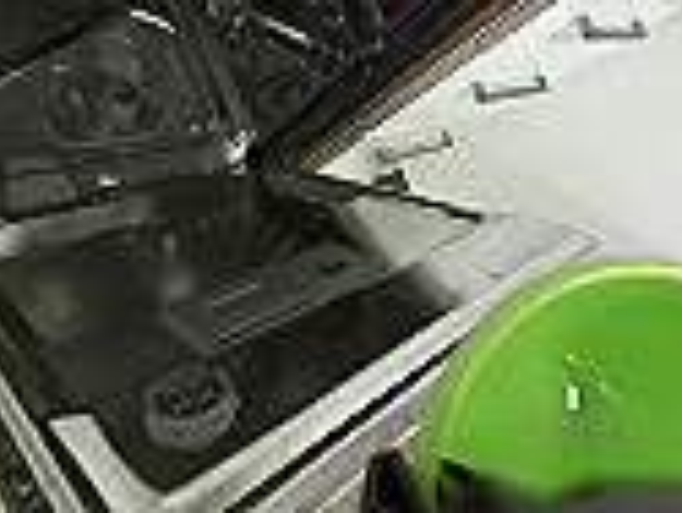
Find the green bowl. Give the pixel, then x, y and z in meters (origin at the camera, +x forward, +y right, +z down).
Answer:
(635,390), at (0.188, 0.109, 0.050)

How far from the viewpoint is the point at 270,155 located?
92.0 cm

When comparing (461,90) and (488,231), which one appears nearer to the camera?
(488,231)

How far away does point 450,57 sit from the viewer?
0.639m

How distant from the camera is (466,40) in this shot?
2.023 ft

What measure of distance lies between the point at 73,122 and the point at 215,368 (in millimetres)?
655

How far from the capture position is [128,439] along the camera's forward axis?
0.263m

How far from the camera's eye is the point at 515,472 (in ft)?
0.596

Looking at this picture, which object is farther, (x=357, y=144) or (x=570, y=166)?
(x=570, y=166)

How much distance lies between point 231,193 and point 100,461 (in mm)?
619

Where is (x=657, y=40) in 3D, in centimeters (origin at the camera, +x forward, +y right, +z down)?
(90.8, 56.5, -38.6)

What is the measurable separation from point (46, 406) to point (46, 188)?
553 mm

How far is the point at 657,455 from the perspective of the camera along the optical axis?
18.5cm

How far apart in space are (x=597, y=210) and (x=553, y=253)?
63.0 cm

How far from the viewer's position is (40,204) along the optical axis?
2.370 feet

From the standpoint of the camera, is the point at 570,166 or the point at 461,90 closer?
the point at 461,90

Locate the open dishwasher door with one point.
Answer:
(264, 286)

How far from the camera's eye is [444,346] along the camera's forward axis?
1.160 feet

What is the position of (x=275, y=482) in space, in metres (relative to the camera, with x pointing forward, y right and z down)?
(0.249, -0.033, 0.114)
